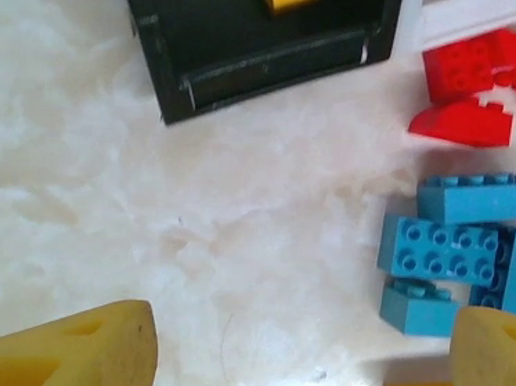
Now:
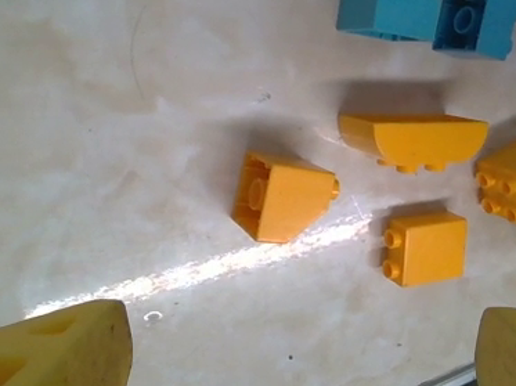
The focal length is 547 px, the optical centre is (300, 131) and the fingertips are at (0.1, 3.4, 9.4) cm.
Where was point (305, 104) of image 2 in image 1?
[355, 379]
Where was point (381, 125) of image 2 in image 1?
out of view
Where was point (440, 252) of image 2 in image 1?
out of view
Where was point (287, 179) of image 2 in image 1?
out of view
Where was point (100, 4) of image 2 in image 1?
[200, 316]
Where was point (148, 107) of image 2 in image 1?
out of view
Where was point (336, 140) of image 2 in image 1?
out of view
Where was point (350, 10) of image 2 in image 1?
[389, 308]
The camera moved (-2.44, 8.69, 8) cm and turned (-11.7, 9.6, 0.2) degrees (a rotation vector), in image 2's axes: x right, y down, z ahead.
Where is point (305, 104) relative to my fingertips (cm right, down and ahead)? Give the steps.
In image 1: (355, 379)
Lens distortion: small
Without the rotation = (355, 379) rotated by (11.7, -9.6, -0.2) degrees = (263, 253)
Parallax in y = 253 - 104 = 149 px
Pixels from centre = 253 - 131 = 122 px
Depth = (focal length × move down - pixels from centre × move ahead) / parallax = (547 × 8.69 - 122 × 8) / 149 = (4753.43 - 976) / 149 = 3777.43 / 149 = 25.4 cm
Right of the camera = (x - centre x) × depth / focal length = (305 - 300) × 25.4 / 547 = 0.2 cm
Down from the camera = (y - centre y) × depth / focal length = (104 - 131) × 25.4 / 547 = -1.3 cm
From the fingertips = (right, down, depth) - fingertips = (0.2, -1.3, 25.4) - (0.1, 3.4, 9.4) = (0.1, -4.7, 16.0) cm
Would the fingertips close on that exact spot? no
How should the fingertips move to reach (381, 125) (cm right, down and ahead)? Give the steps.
In image 1: out of view, so can't triangulate
Depth by eye ≈ 22.9 cm
Right of the camera = (x - centre x) × depth / focal length = (381 - 300) × 22.9 / 547 = 3.4 cm
Down from the camera = (y - centre y) × depth / focal length = (125 - 131) × 22.9 / 547 = -0.3 cm
From the fingertips = (right, down, depth) - fingertips = (3.4, -0.3, 22.9) - (0.1, 3.4, 9.4) = (3.3, -3.7, 13.5) cm
Would the fingertips close on that exact spot? no
